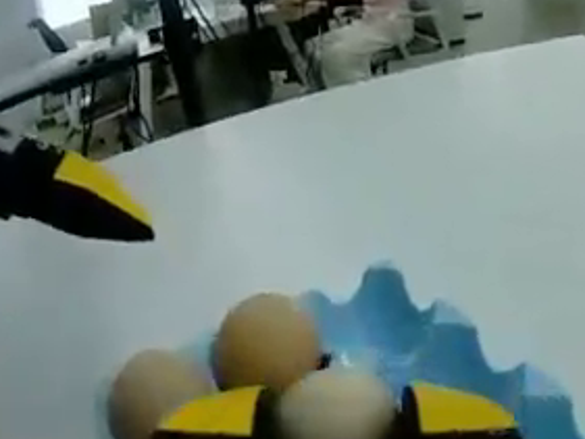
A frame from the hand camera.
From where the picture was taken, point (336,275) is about 10.0 inches away.
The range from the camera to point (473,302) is 8.4 inches.
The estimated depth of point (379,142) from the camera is 15.8 inches.
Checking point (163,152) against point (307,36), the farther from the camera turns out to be point (307,36).
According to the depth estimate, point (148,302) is 10.1 inches from the camera.
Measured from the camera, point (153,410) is 5.2 inches away.
